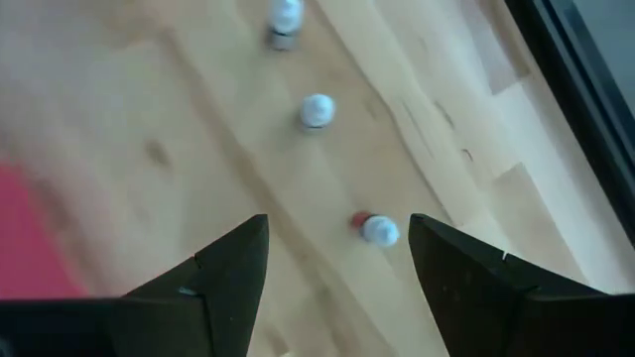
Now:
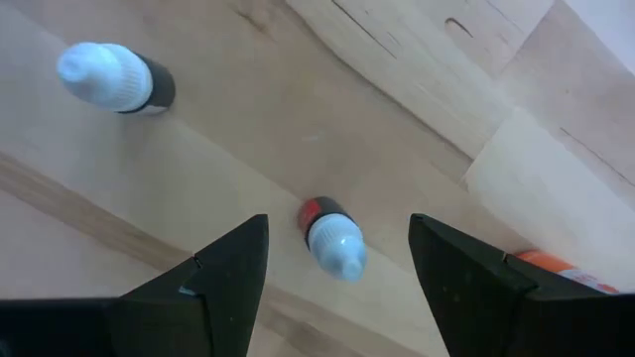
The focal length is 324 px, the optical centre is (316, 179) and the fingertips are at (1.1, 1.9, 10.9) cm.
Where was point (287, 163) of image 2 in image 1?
[357, 186]
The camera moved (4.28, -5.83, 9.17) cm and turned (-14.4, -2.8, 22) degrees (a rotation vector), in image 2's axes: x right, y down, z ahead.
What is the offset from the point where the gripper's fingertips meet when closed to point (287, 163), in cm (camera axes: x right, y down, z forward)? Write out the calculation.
In image 1: (357, 186)
Lens distortion: small
Corrected for the turn = (357, 186) rotated by (14.4, 2.8, -22) degrees = (358, 85)
Disparity in y = 85 - 163 = -78 px
Pixels from centre = 85 - 179 = -94 px
Depth = (focal length × move down - pixels from centre × move ahead) / disparity = (324 × (-5.83) - (-94) × 9.17) / (-78) = (-1888.92 - (-861.98)) / (-78) = -1026.94 / (-78) = 13.2 cm
Right of the camera = (x - centre x) × depth / focal length = (287 - 316) × 13.2 / 324 = -1.2 cm
Down from the camera = (y - centre y) × depth / focal length = (163 - 179) × 13.2 / 324 = -0.7 cm
Offset = (right, down, depth) - fingertips = (-1.2, -0.7, 13.2) - (1.1, 1.9, 10.9) = (-2.3, -2.6, 2.3) cm
Between the fingers? no
